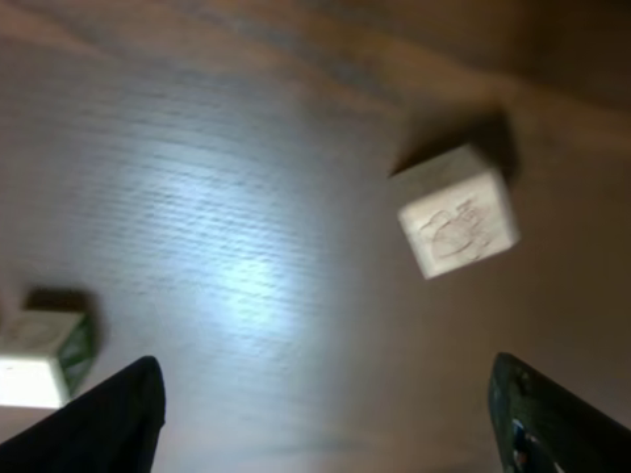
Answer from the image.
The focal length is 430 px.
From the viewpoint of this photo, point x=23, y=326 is 0.187 metres away.
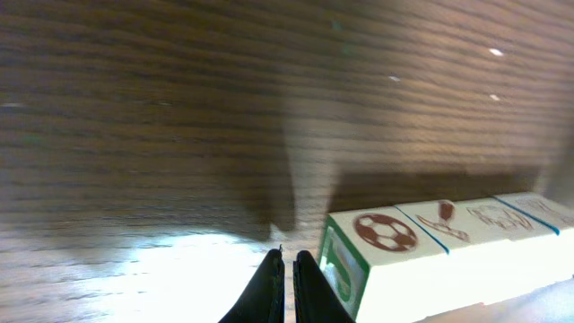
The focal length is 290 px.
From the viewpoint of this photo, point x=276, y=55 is 0.080 metres away.
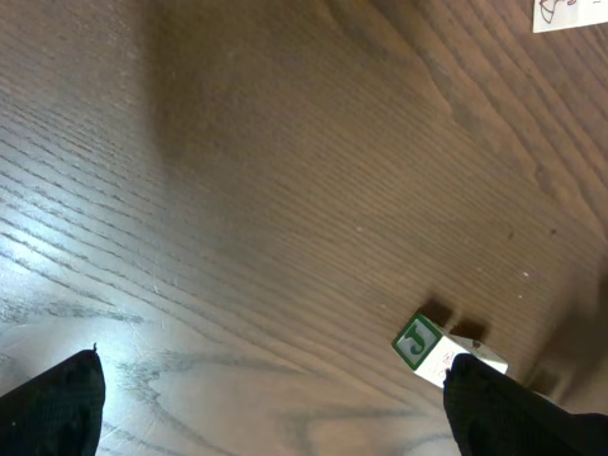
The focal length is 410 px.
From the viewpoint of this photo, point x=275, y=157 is 0.216 metres away.
